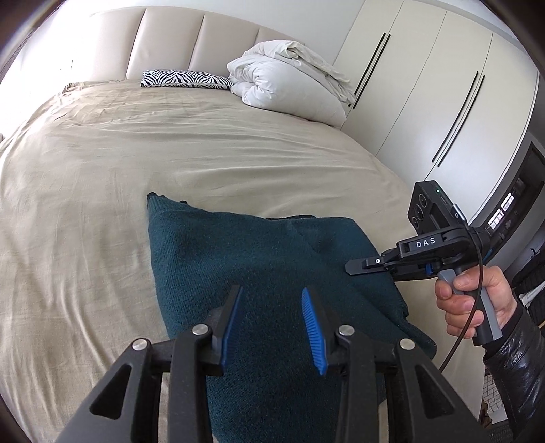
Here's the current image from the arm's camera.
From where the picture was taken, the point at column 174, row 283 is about 14.7 cm away.
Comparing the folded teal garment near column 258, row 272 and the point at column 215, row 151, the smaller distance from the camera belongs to the folded teal garment near column 258, row 272.
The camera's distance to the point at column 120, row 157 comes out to 28.9 cm.
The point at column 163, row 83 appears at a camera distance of 85.4 cm.
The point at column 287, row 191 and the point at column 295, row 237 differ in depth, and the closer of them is the point at column 295, row 237.
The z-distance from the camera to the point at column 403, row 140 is 146.3 cm.
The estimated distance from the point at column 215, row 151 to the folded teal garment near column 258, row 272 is 33.5 cm.
